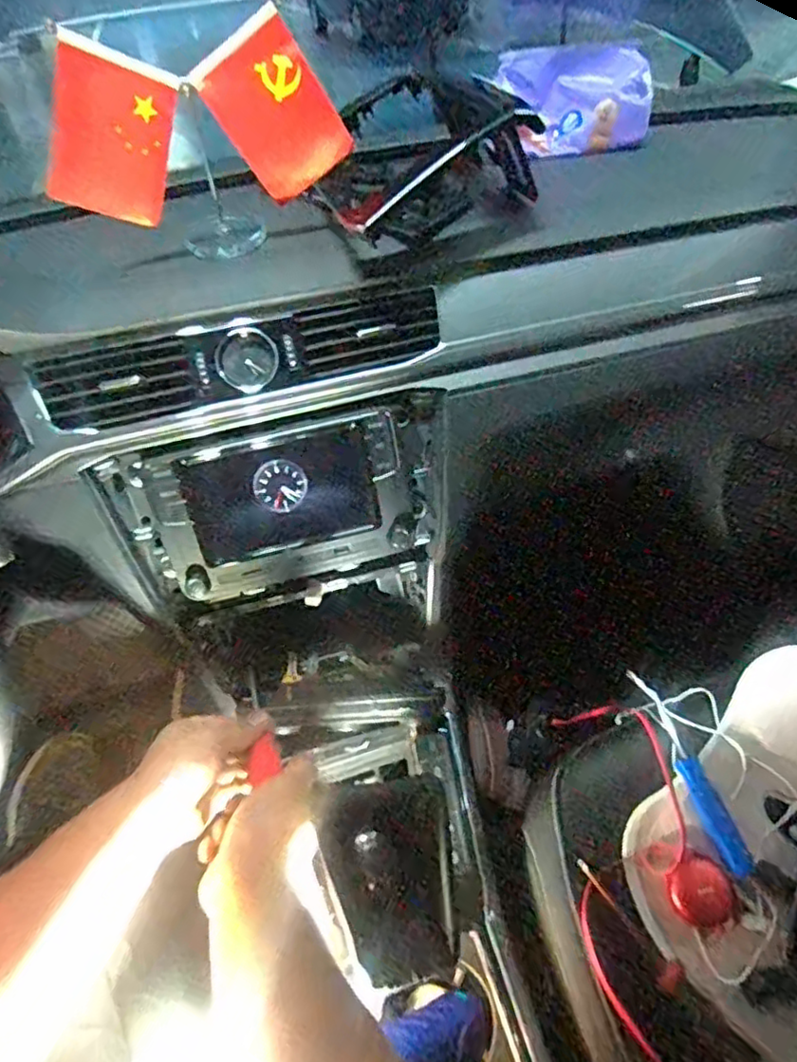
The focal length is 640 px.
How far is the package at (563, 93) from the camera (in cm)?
63.4
